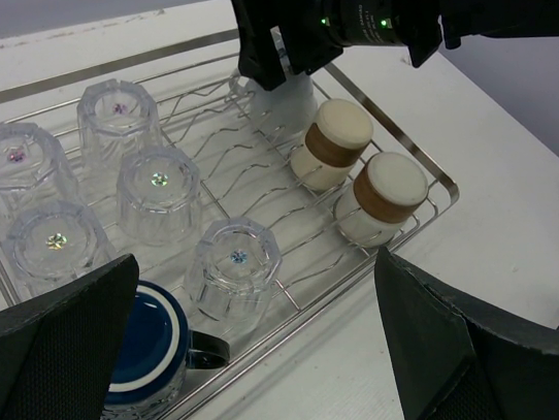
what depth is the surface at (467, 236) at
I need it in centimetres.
53.3 centimetres.
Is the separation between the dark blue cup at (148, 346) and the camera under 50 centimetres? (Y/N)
Y.
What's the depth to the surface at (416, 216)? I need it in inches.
20.4 inches.
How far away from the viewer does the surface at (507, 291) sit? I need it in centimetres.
50.0 centimetres.
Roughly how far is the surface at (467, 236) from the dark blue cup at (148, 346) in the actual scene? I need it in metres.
0.438 metres.
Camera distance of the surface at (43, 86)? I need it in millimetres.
359 millimetres.
